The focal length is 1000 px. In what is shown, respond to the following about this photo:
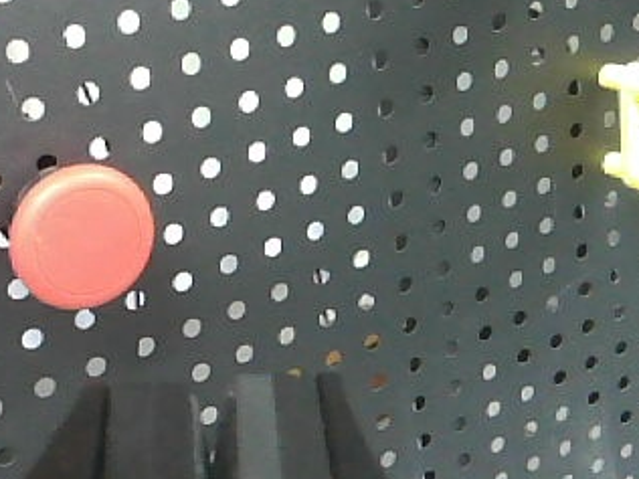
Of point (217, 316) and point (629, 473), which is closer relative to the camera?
point (217, 316)

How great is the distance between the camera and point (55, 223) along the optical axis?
0.811ft

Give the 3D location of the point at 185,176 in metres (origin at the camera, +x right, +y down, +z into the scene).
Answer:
(-0.038, -0.018, 0.282)

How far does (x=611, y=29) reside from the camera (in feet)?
1.178

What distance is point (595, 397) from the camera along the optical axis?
415 millimetres

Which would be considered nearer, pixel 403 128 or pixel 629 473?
pixel 403 128

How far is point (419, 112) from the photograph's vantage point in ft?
1.057

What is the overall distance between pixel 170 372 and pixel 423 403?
105 mm

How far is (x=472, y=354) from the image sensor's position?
0.367 metres

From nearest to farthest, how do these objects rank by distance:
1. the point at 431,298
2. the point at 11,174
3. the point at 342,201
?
the point at 11,174 → the point at 342,201 → the point at 431,298

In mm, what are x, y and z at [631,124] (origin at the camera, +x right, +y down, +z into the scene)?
(104, -39, 347)

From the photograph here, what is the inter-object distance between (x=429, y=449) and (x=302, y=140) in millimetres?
132

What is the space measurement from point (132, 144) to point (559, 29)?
6.21 inches

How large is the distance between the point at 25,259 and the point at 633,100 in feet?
0.688

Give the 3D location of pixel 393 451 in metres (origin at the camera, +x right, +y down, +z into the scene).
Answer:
(0.025, 0.075, 0.361)

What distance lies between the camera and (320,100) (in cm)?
30.0

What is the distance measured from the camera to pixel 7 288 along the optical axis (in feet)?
0.864

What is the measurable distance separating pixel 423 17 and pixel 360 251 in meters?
0.077

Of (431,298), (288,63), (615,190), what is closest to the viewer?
(288,63)

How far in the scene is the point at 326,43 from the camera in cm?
29.5

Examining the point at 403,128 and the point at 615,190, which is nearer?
the point at 403,128

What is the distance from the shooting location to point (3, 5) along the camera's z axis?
0.787 feet

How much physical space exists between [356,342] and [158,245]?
85 mm
